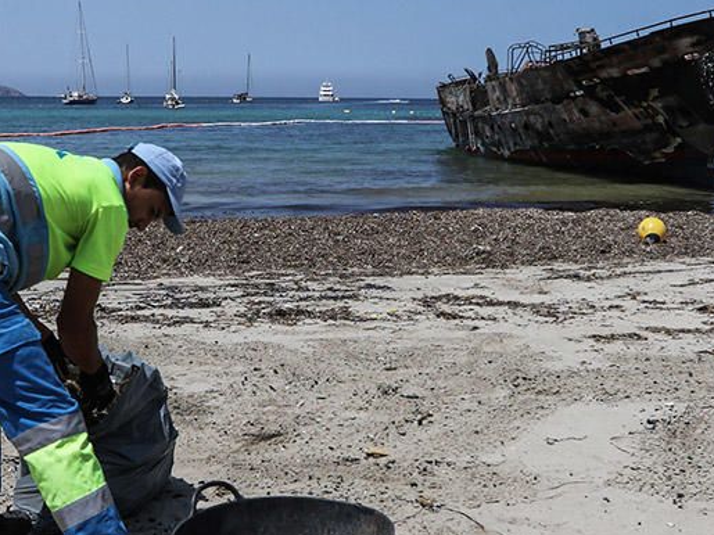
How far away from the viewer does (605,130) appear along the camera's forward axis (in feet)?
79.8

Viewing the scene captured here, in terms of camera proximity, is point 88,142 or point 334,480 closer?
point 334,480

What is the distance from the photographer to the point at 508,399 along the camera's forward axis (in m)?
4.95

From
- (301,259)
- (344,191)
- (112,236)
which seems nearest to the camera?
(112,236)

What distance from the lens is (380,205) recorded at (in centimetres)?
1907

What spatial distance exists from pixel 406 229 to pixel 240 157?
20.1 m

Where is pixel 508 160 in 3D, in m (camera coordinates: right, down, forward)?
(4.54, -3.22, 29.97)

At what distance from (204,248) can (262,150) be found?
25396 millimetres

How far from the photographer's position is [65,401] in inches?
111

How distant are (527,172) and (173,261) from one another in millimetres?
17475

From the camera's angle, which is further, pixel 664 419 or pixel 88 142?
pixel 88 142

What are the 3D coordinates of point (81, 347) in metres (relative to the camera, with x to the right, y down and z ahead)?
(-0.85, 0.24, 3.06)

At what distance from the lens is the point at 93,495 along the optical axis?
276cm

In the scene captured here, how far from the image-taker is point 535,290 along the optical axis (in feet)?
26.9

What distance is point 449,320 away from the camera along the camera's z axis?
686cm

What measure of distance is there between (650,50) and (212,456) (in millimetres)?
20700

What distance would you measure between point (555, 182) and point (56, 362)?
21.0 metres

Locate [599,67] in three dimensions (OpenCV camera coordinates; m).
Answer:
(5.75, -4.75, 23.68)

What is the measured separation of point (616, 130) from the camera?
24.0 meters

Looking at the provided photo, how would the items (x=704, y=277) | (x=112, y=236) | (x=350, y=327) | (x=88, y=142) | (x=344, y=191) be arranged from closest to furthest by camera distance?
(x=112, y=236), (x=350, y=327), (x=704, y=277), (x=344, y=191), (x=88, y=142)

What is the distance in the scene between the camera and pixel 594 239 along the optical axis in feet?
37.2

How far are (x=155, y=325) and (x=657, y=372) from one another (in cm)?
327
